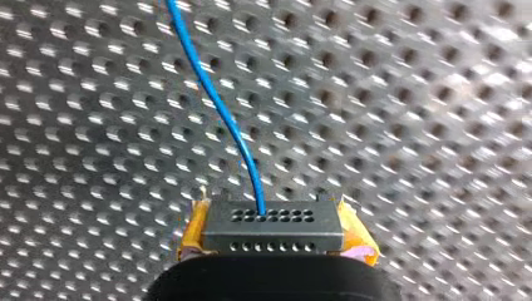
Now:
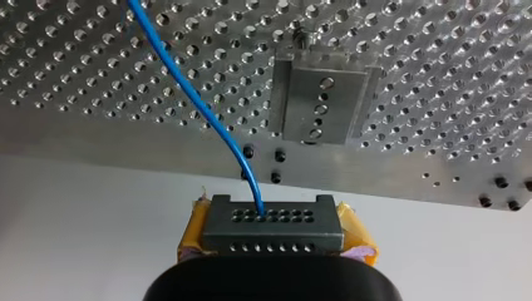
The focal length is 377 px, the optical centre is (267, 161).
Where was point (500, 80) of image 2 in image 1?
out of view
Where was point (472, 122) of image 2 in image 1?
out of view
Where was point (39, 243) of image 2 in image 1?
out of view
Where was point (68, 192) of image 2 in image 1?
out of view
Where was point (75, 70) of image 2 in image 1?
out of view
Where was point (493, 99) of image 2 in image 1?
out of view
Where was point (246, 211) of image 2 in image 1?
on the gripper
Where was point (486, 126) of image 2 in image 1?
out of view
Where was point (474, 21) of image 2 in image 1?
out of view
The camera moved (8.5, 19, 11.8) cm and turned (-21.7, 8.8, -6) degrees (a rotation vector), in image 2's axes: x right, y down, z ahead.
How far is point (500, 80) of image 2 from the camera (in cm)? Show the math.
Same point in image 1: out of view, so can't triangulate
Estimated depth ≈ 28.5 cm
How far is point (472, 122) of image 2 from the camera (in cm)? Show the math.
Same point in image 1: out of view, so can't triangulate
Estimated depth ≈ 31.5 cm
